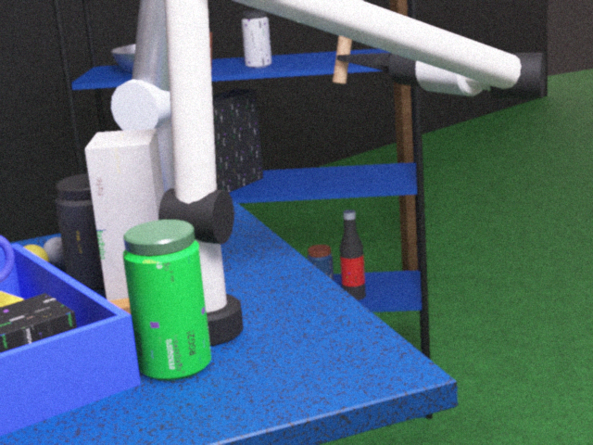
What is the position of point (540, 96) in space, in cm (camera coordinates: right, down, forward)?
(30.4, -15.6, 128.2)

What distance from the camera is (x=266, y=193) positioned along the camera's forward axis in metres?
2.540

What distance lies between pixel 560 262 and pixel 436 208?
0.787 meters

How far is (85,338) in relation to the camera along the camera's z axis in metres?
0.976

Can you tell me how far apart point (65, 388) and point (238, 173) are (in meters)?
1.636

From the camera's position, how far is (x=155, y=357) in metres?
1.014

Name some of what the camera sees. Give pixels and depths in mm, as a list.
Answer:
- box (122, 195): 1160 mm
- jar (166, 299): 992 mm

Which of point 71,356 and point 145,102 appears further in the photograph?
point 145,102

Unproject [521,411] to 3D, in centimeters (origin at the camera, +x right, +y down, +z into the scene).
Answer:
(58.3, 48.9, 266.7)

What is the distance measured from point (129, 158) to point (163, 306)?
22.3 cm

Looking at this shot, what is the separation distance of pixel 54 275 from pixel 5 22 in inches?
116.44

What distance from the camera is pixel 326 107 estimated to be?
500.0 cm

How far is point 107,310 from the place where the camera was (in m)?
1.021

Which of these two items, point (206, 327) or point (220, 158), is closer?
point (206, 327)

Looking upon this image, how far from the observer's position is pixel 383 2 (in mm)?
5111

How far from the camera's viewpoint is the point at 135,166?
3.772 ft

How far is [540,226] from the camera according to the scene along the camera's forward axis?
398.6cm

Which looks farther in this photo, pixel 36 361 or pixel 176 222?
pixel 176 222
